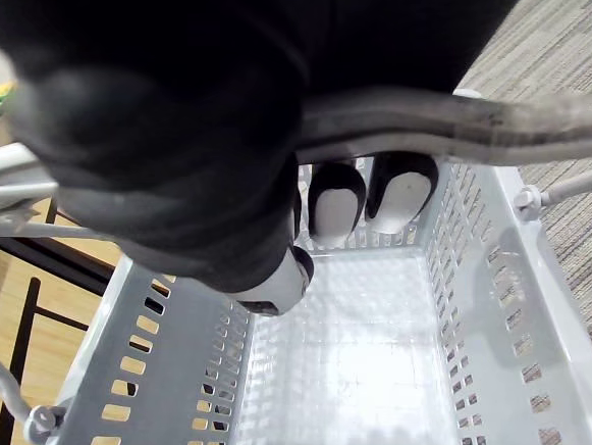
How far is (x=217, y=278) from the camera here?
0.249ft

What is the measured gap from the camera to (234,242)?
0.213 feet

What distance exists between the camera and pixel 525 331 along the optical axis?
161 millimetres

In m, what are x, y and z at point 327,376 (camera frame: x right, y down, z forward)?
(0.033, 0.162, 0.321)

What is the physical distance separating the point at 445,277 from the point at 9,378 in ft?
1.068

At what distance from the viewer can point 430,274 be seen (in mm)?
345

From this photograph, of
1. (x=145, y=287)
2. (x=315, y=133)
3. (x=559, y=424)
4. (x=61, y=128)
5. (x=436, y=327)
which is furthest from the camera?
(x=436, y=327)

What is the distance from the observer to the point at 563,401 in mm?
129

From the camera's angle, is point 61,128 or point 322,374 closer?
point 61,128

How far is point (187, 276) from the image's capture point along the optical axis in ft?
0.243

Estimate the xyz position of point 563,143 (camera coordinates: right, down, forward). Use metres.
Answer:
(0.057, -0.017, 0.069)

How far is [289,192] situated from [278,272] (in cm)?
2.7

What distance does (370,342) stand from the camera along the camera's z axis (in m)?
0.330

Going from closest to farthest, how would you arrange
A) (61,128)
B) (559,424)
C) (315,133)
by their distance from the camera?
1. (61,128)
2. (315,133)
3. (559,424)

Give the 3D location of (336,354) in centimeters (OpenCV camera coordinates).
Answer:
(4.4, 14.3, 33.1)

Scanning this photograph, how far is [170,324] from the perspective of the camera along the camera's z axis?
9.42 inches

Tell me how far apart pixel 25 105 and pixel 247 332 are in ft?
1.096

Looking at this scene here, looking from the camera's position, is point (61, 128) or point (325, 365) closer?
point (61, 128)

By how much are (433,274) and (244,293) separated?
29.9cm

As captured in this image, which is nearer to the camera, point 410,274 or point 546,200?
point 546,200

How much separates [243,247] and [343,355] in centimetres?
30.2

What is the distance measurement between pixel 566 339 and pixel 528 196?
0.071 metres

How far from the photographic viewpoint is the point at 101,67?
1.49 inches
